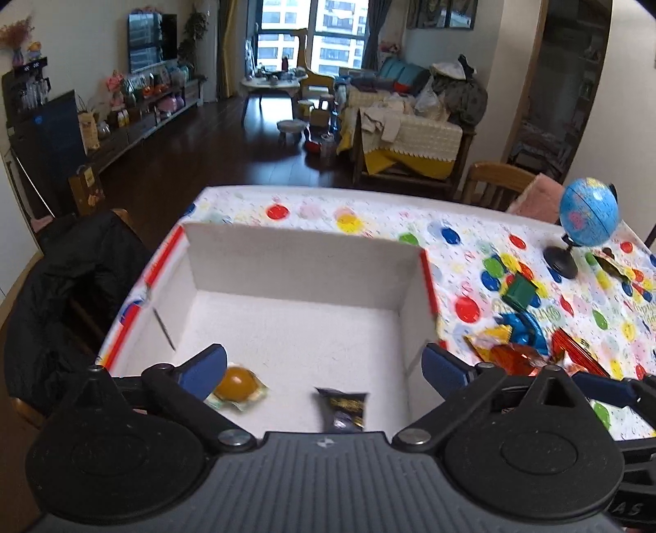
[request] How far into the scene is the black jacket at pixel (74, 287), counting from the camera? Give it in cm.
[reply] 39.8
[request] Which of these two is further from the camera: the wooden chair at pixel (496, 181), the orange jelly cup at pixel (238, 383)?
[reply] wooden chair
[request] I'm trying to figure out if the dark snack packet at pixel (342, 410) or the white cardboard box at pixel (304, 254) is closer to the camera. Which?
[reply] dark snack packet
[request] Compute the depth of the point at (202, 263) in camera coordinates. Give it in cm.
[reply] 35.8
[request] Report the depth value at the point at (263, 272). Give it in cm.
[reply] 36.4
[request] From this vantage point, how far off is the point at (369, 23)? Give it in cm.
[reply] 339.9
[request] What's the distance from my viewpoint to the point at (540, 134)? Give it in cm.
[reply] 271.7
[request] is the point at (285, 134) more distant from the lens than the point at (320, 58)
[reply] nope
